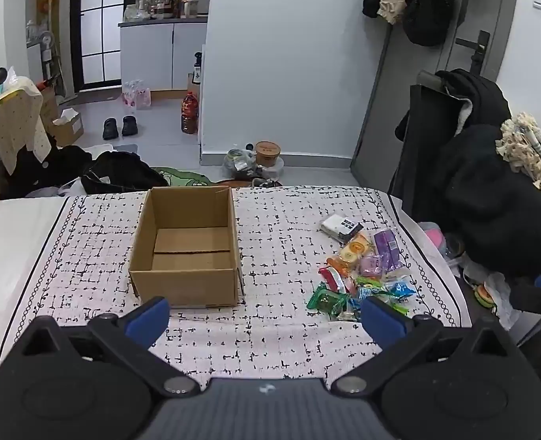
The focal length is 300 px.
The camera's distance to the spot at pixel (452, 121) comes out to 604 millimetres.
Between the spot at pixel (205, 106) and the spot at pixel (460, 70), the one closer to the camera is the spot at pixel (460, 70).
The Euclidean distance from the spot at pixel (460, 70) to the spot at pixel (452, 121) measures 177 millimetres.
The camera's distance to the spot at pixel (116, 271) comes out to 467 millimetres.
